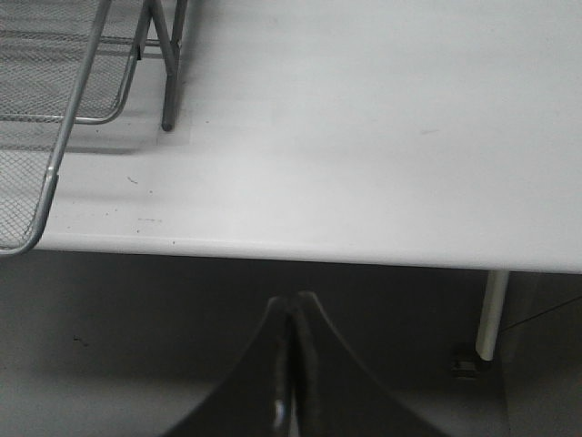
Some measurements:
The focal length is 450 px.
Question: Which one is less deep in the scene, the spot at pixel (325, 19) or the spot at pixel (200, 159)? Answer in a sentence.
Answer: The spot at pixel (325, 19) and the spot at pixel (200, 159) differ in depth, and the closer of them is the spot at pixel (200, 159).

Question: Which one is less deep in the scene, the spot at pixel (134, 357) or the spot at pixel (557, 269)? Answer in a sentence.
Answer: The spot at pixel (134, 357) and the spot at pixel (557, 269) differ in depth, and the closer of them is the spot at pixel (557, 269).

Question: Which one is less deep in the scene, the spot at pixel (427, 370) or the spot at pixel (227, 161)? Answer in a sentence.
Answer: The spot at pixel (427, 370) and the spot at pixel (227, 161) differ in depth, and the closer of them is the spot at pixel (227, 161).

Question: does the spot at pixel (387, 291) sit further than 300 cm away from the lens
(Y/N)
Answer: N

